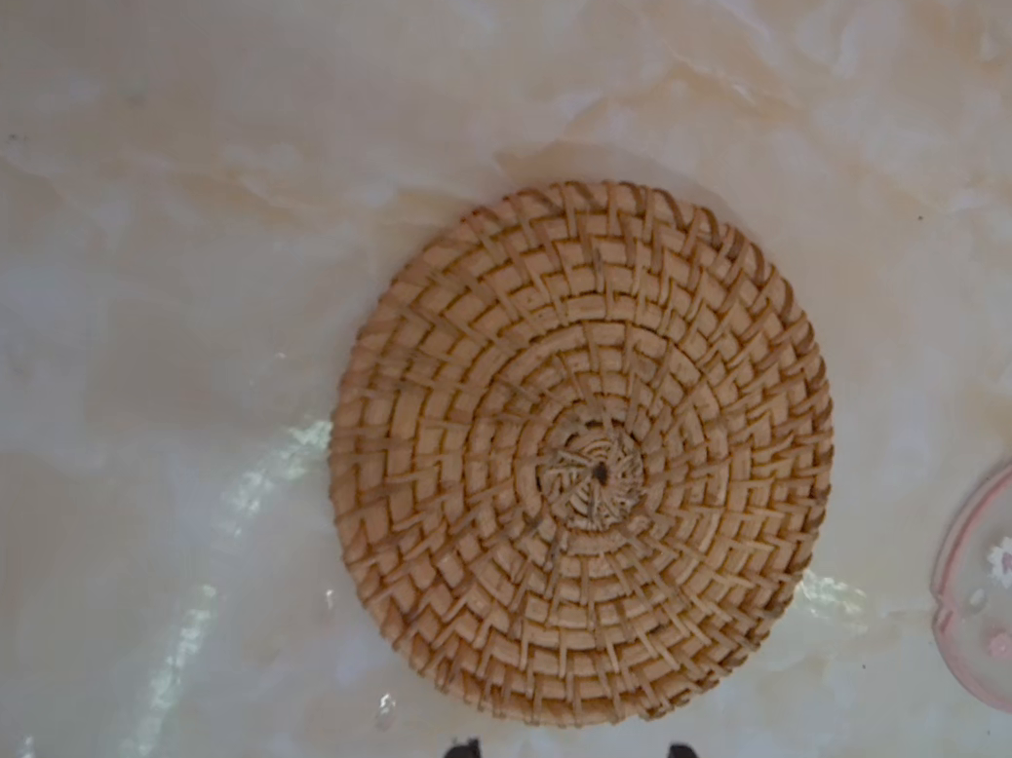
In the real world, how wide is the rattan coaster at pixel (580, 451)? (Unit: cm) 10.7cm
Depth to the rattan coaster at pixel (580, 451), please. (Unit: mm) 137mm
